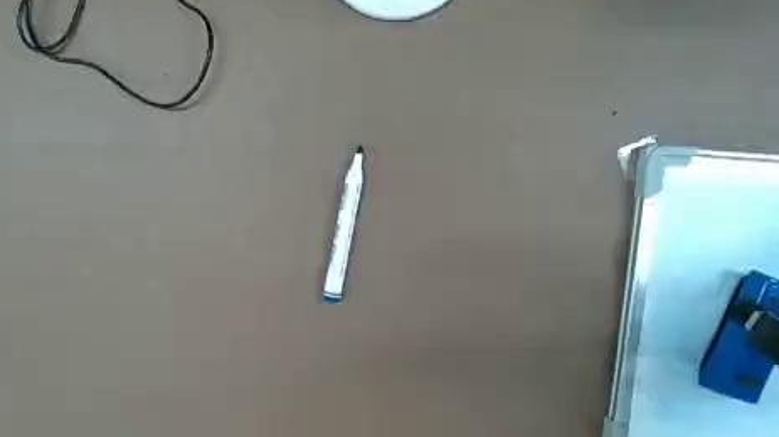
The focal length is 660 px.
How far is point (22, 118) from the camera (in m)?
0.557
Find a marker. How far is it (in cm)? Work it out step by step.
Position in the image: (355, 175)
Endpoints: (330, 302), (359, 148)
Size in the image = sqrt((359 - 330)^2 + (302 - 148)^2) = 157 px
Real size: about 13.5 cm
Depth = focal length * real size / size in the image = 660 * 13.5 / 157 = 56.8 cm
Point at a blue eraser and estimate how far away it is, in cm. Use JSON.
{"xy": [736, 370], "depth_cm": 57.3}
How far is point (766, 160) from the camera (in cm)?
56.3
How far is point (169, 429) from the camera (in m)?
0.599
